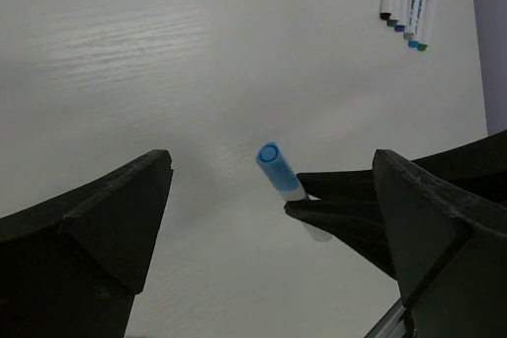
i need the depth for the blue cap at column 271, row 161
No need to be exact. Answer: 18cm
